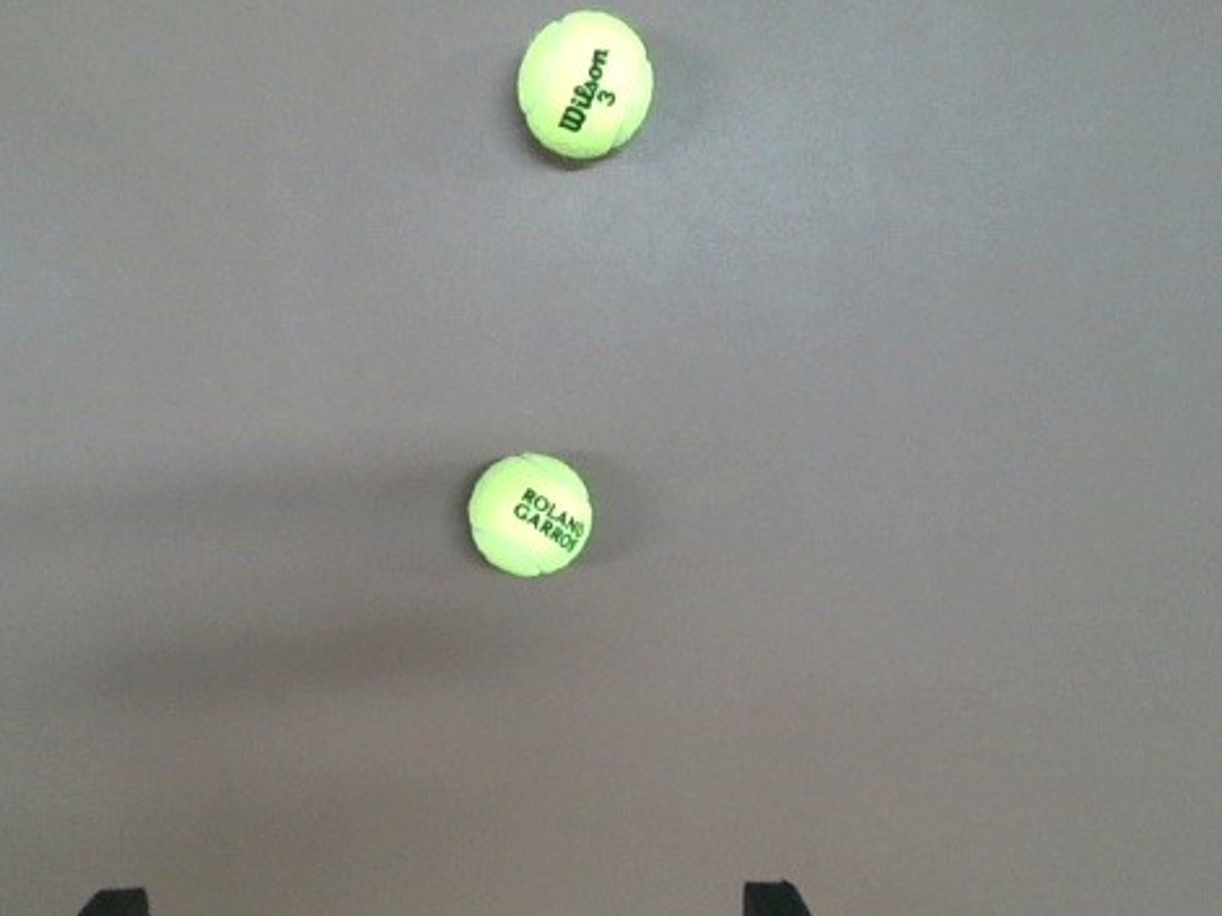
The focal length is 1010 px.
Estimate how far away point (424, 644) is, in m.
0.620
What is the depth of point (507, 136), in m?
0.552
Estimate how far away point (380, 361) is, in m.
0.581
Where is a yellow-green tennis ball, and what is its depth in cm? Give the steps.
Location: (587, 71)
Edge pixels: (551, 24), (619, 146)
Size in pixels = sqrt((619 - 551)**2 + (146 - 24)**2) = 140 px
True size ~ 6.7 cm
Depth = focal length * true size / size in pixels = 1010 * 6.7 / 140 = 48.3 cm
